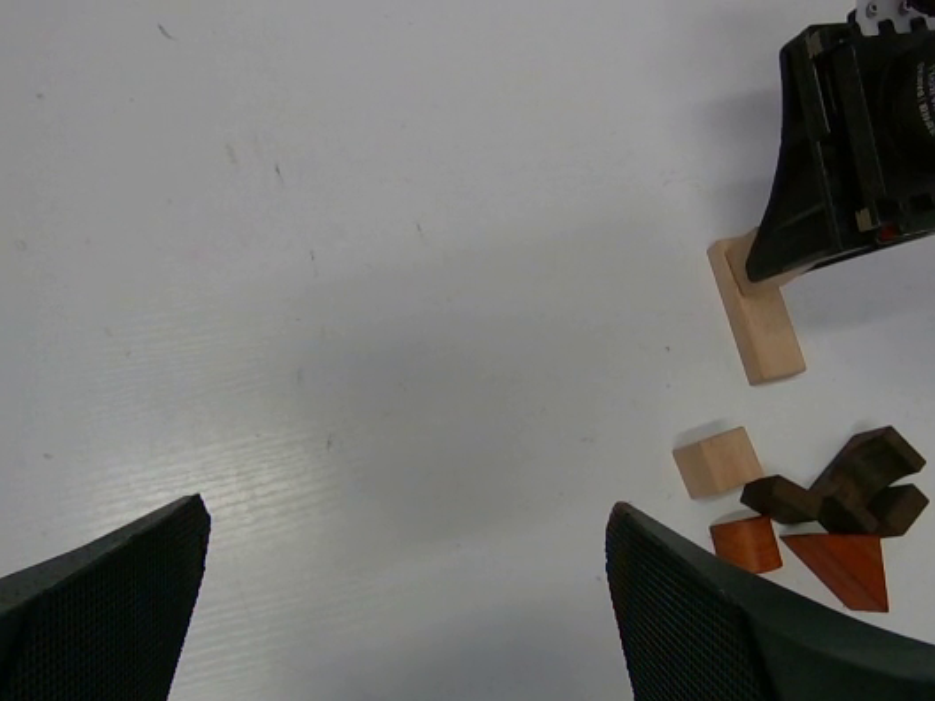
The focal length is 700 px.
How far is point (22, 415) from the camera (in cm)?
35.0
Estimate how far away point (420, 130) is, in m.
0.41
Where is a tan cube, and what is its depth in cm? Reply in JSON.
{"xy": [718, 464], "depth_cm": 36.7}
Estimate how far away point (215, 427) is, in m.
0.36
